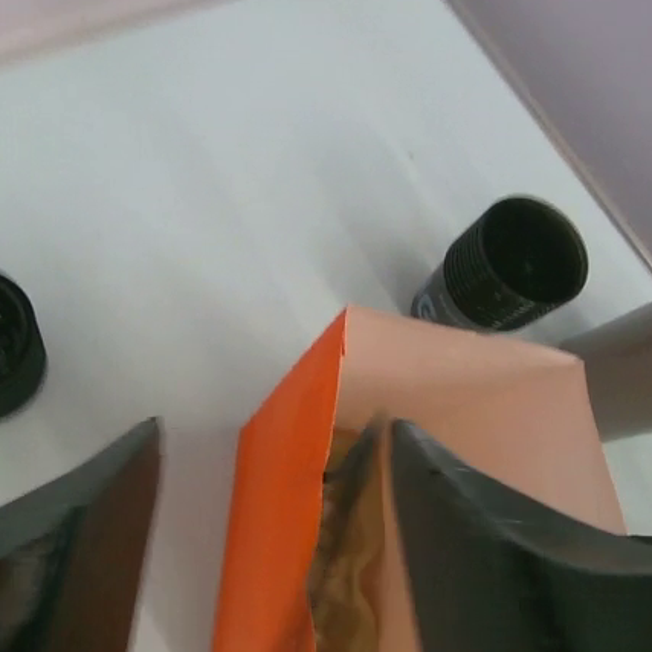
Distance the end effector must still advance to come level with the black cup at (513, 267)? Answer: 28.4 cm.
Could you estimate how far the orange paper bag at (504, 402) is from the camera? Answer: 29.9 cm.
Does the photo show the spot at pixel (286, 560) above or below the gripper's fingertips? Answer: Below.
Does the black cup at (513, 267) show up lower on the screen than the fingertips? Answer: No.
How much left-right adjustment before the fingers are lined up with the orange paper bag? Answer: Right 11.5 cm.
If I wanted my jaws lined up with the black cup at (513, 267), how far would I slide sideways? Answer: Right 19.3 cm.
